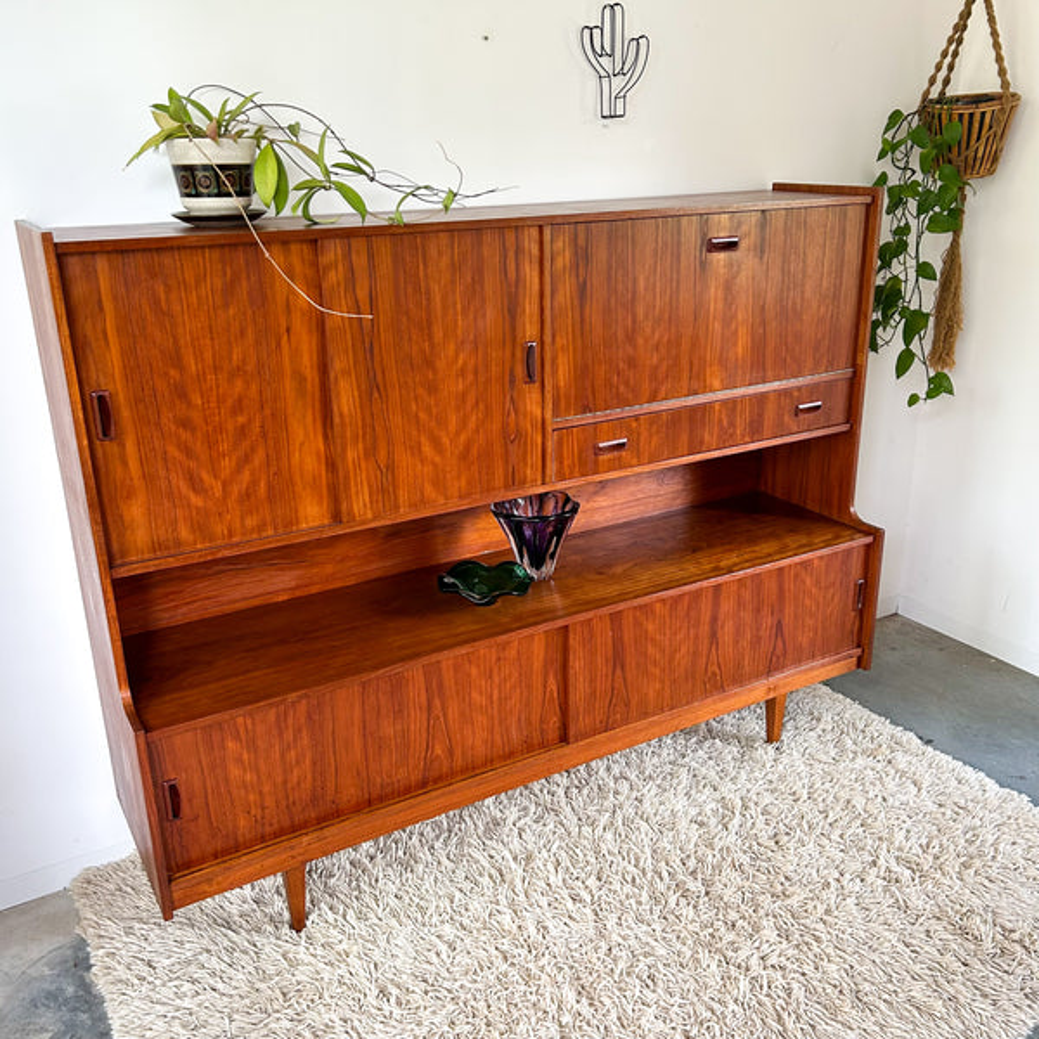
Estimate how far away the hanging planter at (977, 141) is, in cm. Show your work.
Opposite edges: (923, 111), (1017, 111)
Real size ≈ 22.6 cm
Size in pixels = 1017 − 923 = 94 px
Focal length ≈ 1020 px
Distance from the camera = focal length × real size / size in pixels = 1020 × 22.6 / 94 = 245.2 cm
